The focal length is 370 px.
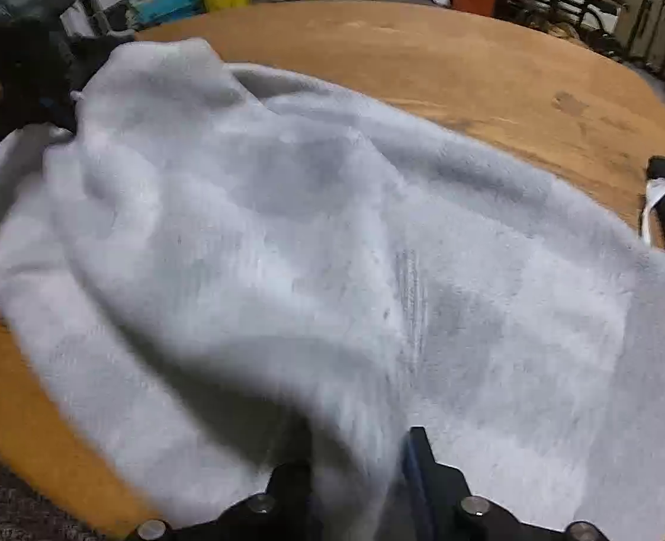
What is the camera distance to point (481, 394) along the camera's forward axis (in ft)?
0.409

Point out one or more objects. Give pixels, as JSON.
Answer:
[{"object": "light grey knit garment", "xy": [302, 236]}, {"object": "round wooden table", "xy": [480, 69]}]

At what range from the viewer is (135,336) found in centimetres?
13.5

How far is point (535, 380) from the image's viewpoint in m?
0.125

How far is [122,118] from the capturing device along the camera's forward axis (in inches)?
7.37

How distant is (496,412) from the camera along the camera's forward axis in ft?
0.400

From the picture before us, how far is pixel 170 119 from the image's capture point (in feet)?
0.615
